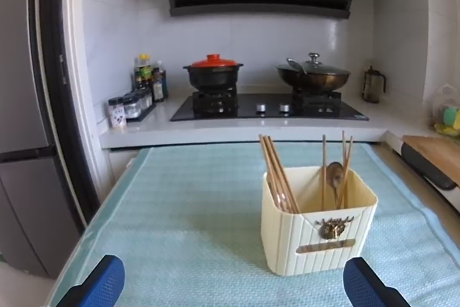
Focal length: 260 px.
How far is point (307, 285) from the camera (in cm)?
36.9
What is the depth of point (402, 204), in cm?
53.5
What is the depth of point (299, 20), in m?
1.127
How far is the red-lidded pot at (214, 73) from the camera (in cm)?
104.0
